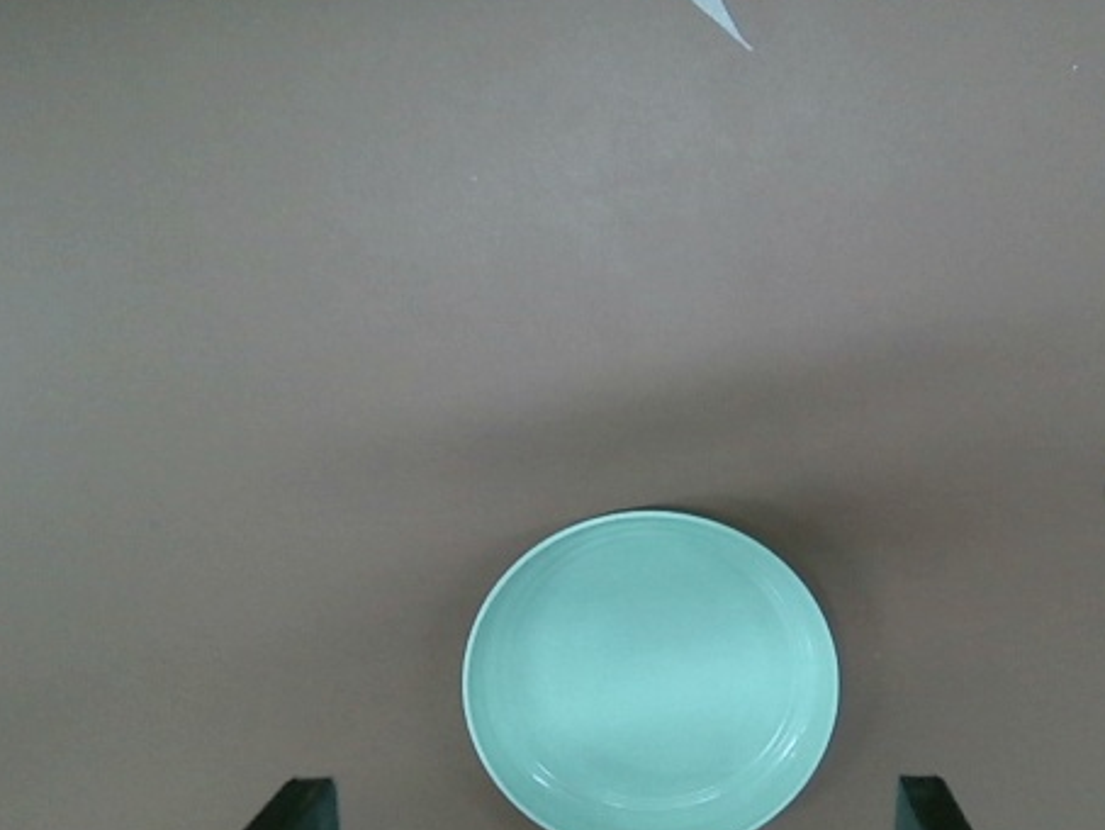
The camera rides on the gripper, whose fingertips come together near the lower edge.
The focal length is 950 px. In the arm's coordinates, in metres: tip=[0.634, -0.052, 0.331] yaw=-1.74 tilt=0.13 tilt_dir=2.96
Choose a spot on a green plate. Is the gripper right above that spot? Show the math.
Green plate: at (651, 682)
Where the gripper would land: (659, 422)
Offset right in the image ~ -0.008 m
Offset up in the image ~ -0.143 m
Image right, in the arm's axes = (cos(yaw), sin(yaw)) = (cos(-1.74), sin(-1.74)) = (-0.168, -0.986)
Image up, in the arm's axes = (-sin(yaw), cos(yaw)) = (0.986, -0.168)
Move = offset right * image right + offset up * image up = -0.008 * (-0.168, -0.986) + (-0.143) * (0.986, -0.168) = (-0.140, 0.032) m
Target = tip + move = (0.634, -0.052) + (-0.140, 0.032) = (0.494, -0.020) m
Length of the move = sqrt((-0.140)**2 + 0.032**2) = 0.144 m
Lined up (within 0.02 m)? 0.144 >= 0.02, so no
